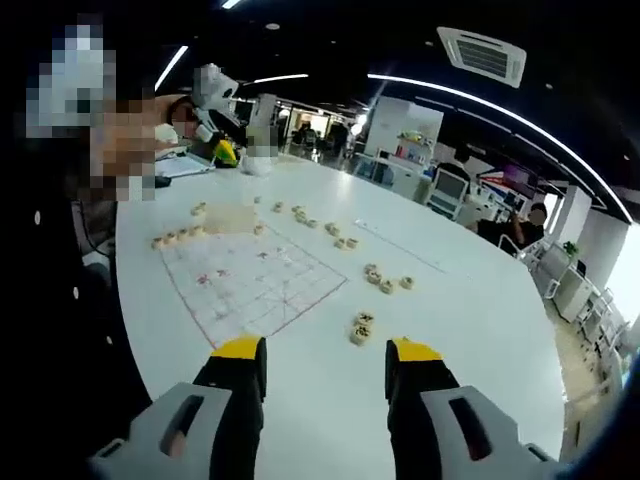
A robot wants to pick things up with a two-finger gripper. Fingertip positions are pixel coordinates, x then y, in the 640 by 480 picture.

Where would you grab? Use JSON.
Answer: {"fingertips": [[391, 277], [420, 289]]}

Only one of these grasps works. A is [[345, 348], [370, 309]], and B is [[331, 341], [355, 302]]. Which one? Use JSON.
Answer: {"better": "A", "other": "misses"}

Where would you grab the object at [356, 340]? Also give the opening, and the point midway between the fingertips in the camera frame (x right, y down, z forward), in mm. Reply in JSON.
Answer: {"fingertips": [[346, 322], [377, 335]], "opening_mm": 47, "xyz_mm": [49, 122, 272]}

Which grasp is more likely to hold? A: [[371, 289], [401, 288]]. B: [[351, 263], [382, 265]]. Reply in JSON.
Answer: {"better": "A", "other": "misses"}

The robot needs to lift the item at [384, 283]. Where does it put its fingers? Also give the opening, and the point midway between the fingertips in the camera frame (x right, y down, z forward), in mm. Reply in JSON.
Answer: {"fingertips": [[359, 273], [384, 272]], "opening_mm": 57, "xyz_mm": [88, 61, 396]}

